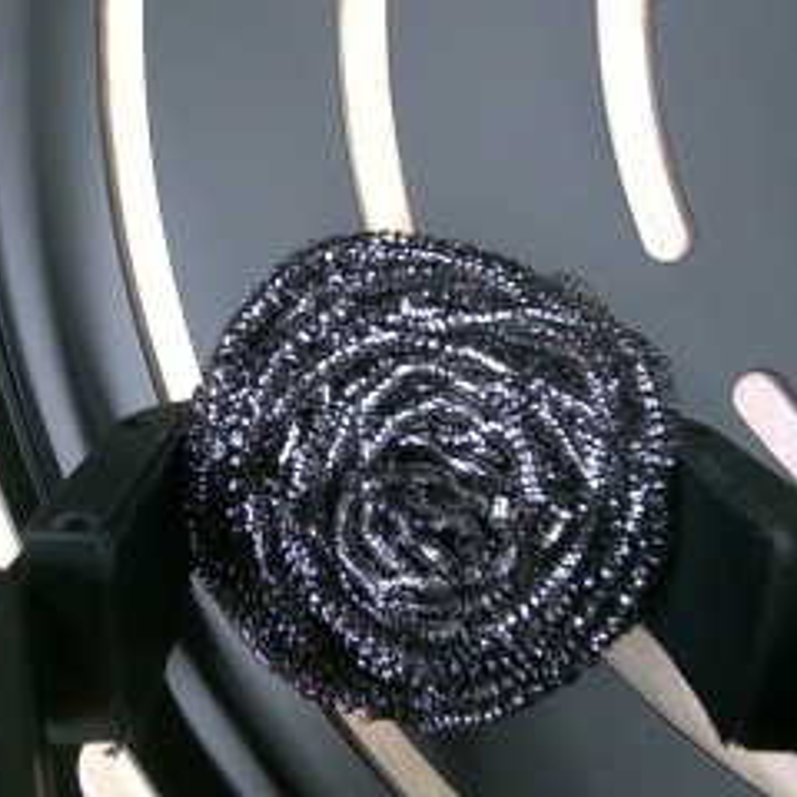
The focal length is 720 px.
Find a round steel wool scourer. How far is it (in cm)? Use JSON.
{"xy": [436, 406], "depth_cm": 6.5}
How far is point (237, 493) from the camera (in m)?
0.070
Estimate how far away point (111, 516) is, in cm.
6.6
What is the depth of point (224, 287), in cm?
11.9
